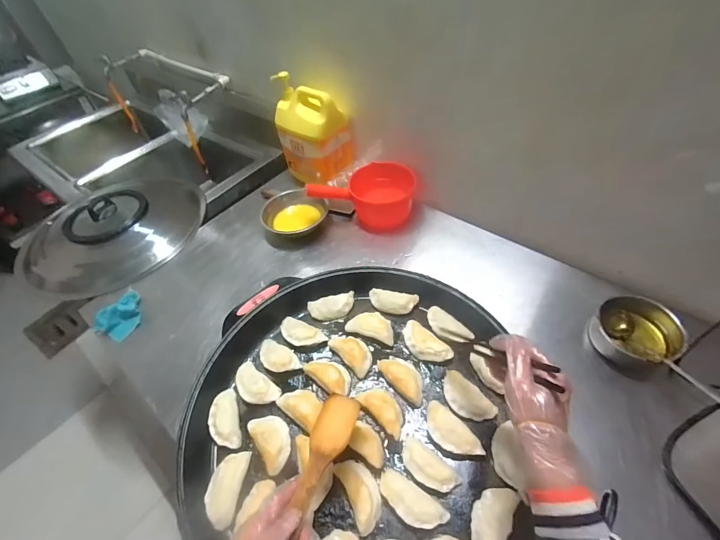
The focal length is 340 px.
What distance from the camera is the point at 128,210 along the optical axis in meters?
1.038

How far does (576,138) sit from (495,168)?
0.179 meters

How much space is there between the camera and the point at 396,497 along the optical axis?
0.478m

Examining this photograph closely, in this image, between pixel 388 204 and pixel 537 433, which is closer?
pixel 537 433

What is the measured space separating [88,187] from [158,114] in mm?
418

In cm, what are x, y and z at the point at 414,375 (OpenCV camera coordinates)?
(9.5, 18.2, 59.5)

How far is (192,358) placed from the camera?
76.3cm

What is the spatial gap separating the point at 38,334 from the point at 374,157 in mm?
1995

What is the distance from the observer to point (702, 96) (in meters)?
0.551

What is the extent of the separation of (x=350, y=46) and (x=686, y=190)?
0.776 meters

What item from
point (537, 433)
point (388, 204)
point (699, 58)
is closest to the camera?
point (537, 433)

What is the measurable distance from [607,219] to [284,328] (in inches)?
27.91

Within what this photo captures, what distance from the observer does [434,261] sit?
825mm

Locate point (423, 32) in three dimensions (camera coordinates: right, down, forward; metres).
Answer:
(0.153, -0.568, 0.821)

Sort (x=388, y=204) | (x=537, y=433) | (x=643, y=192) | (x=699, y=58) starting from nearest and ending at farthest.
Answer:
1. (x=537, y=433)
2. (x=699, y=58)
3. (x=643, y=192)
4. (x=388, y=204)

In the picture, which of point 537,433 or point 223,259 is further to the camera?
point 223,259

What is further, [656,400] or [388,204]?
[388,204]

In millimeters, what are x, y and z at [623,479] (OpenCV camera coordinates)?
(406, 324, 530)

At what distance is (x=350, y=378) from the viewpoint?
61.1 cm

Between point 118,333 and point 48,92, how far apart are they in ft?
6.907

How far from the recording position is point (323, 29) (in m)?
0.846

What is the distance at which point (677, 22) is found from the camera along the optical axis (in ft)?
1.771

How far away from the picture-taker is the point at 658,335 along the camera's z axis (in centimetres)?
64.3
